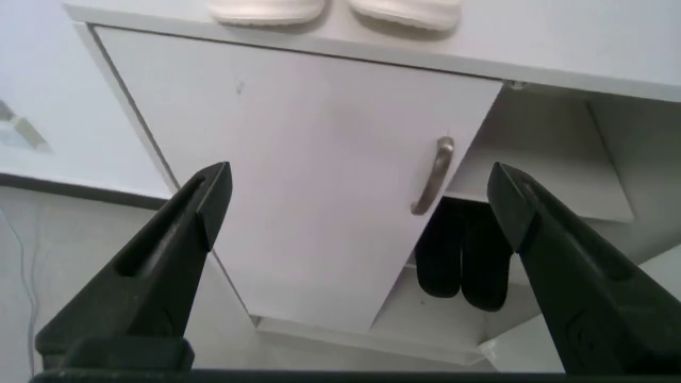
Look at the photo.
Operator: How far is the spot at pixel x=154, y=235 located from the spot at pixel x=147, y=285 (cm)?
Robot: 1.7 cm
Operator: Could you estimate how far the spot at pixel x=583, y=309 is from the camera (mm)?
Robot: 77 mm
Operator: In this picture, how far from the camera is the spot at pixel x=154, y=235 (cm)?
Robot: 8.6 cm
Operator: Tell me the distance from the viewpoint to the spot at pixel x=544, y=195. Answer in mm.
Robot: 100 mm
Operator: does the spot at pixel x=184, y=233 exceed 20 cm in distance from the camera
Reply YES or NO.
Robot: NO
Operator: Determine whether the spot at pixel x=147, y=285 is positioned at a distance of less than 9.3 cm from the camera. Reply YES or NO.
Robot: YES
